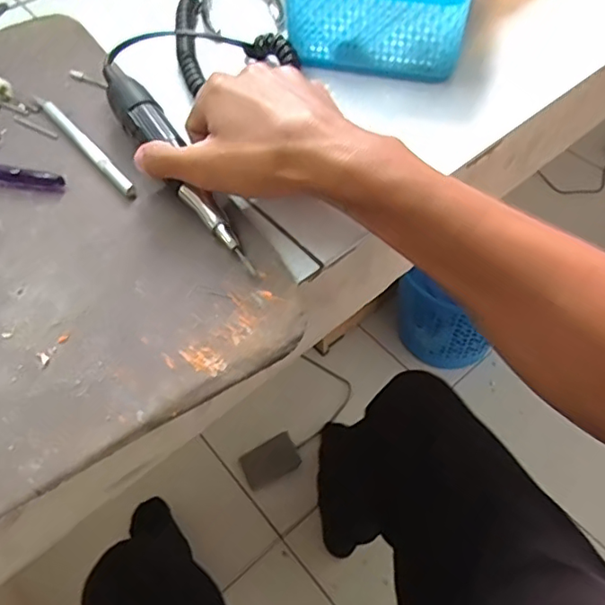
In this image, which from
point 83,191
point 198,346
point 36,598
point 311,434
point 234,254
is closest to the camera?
point 198,346

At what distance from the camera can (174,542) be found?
912mm

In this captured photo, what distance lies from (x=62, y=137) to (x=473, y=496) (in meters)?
0.462

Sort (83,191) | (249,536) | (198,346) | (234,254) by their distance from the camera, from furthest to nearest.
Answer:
(249,536) → (83,191) → (234,254) → (198,346)

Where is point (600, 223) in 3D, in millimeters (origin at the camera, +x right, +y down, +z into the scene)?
(714, -188, 1366)

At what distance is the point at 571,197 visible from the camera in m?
1.385

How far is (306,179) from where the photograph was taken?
0.978ft

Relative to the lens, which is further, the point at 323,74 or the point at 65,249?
the point at 323,74

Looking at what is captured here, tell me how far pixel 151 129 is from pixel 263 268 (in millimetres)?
120

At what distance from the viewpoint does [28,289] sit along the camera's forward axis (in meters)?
0.316

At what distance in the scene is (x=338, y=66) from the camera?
0.426 metres

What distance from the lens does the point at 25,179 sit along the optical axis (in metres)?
0.356

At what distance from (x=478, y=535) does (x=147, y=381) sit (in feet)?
1.204

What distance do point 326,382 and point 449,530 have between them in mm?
605

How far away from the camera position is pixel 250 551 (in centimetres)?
93.9

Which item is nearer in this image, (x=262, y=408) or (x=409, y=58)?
(x=409, y=58)

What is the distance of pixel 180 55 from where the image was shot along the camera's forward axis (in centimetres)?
43.0

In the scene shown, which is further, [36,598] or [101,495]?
[36,598]

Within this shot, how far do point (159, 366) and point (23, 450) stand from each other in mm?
71

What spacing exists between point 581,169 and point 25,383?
4.810ft

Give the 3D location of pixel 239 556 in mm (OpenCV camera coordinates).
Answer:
(-103, 415, 928)

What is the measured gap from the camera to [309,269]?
324 mm

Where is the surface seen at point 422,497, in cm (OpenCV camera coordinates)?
(11.7, 19.1, 55.6)
